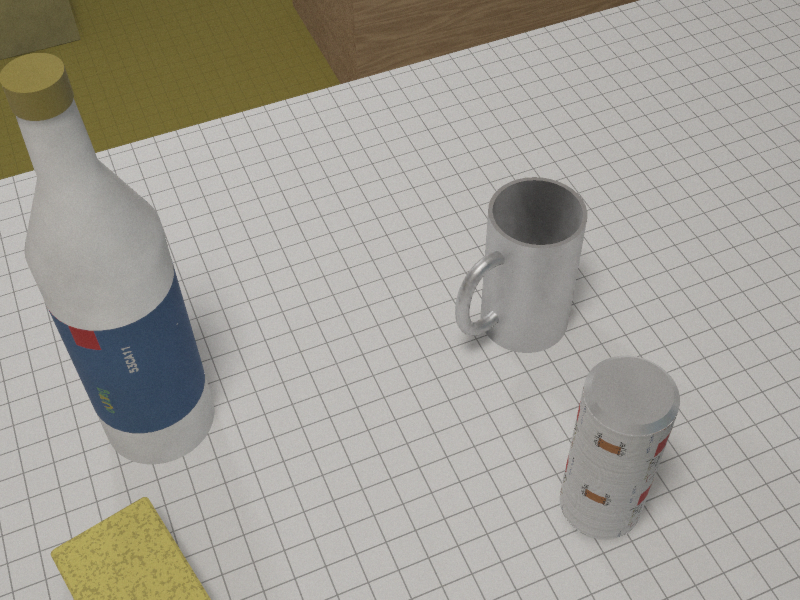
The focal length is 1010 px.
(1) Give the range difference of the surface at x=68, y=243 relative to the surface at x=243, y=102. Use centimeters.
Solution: -151.1 cm
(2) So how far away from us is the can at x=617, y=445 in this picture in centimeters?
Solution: 55.4 cm
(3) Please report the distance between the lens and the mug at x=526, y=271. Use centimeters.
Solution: 66.9 cm
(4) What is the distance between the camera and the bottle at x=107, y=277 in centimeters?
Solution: 54.0 cm
